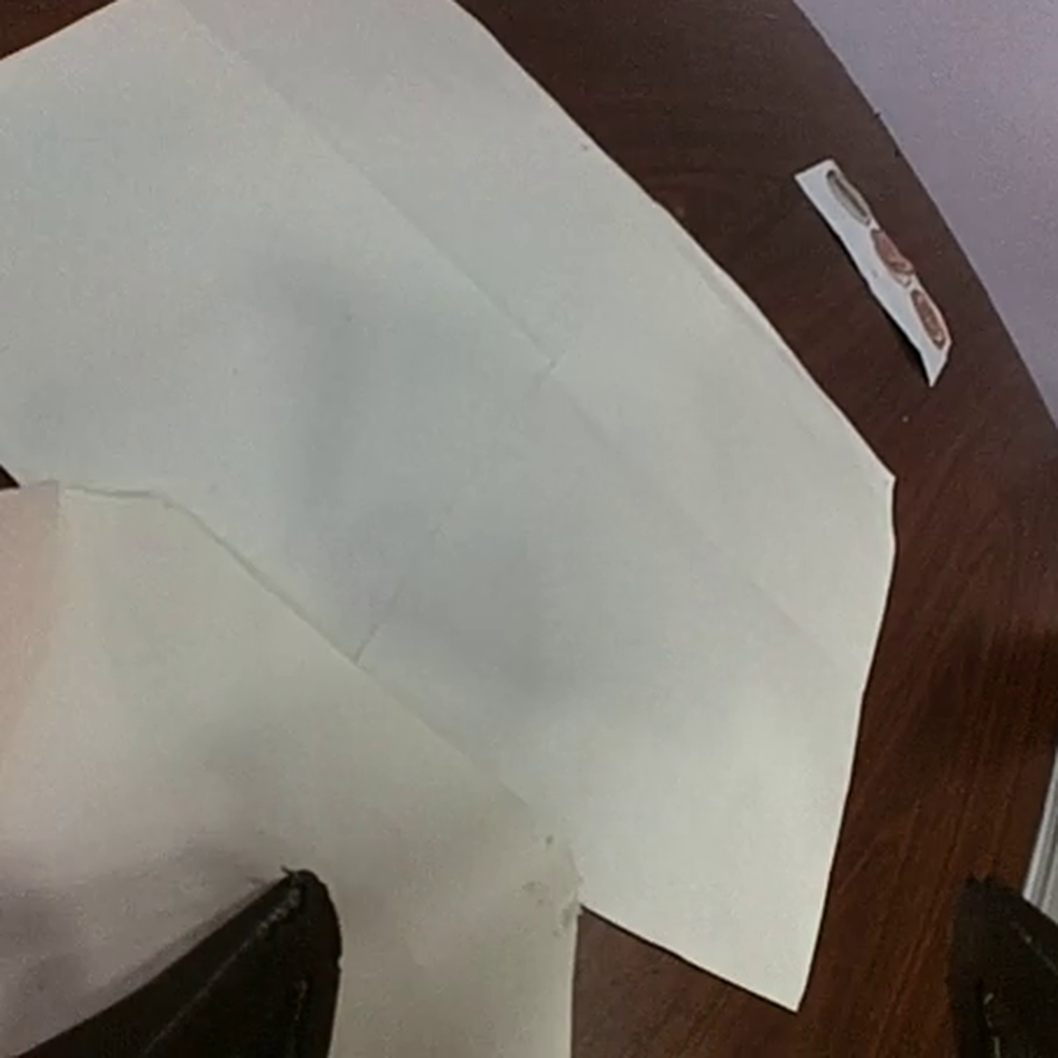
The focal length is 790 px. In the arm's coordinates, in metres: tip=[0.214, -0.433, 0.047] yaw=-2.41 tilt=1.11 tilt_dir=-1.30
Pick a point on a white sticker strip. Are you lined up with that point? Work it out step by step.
White sticker strip: at (891, 278)
Spot straight below the gripper: (493, 921)
Error right in the picture ~ 0.184 m
Error up in the picture ~ 0.273 m
Picture right, in the arm's axes = (cos(yaw), sin(yaw)) = (cos(-2.41), sin(-2.41)) = (-0.744, -0.668)
Picture up, in the arm's axes = (-sin(yaw), cos(yaw)) = (0.668, -0.744)
Move = error right * picture right + error up * picture up = 0.184 * (-0.744, -0.668) + 0.273 * (0.668, -0.744) = (0.045, -0.326) m
New position = tip + move = (0.214, -0.433) + (0.045, -0.326) = (0.259, -0.759) m
Distance to move = sqrt(0.045**2 + (-0.326)**2) = 0.329 m
Lined up (within 0.02 m)? 0.329 >= 0.02, so no
